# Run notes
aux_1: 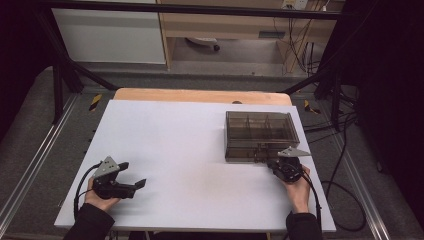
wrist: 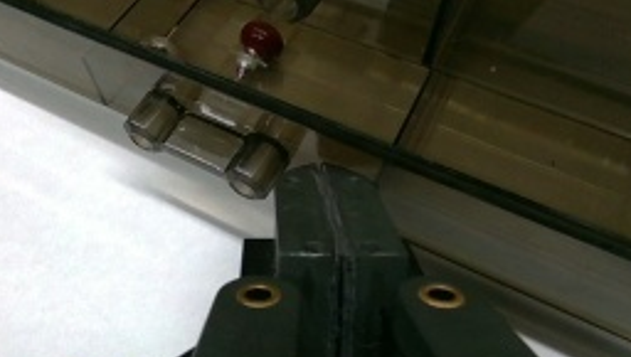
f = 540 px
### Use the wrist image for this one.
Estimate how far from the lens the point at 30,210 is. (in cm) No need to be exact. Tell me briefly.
The camera sees the point at 30,210 at a depth of 12 cm.

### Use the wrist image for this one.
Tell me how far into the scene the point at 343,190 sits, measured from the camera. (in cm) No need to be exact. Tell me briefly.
The estimated depth of the point at 343,190 from the camera is 9 cm.

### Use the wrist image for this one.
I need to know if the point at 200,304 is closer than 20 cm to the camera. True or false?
True.

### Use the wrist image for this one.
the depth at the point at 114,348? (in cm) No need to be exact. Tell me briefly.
The point at 114,348 lies at roughly 11 cm from the camera.

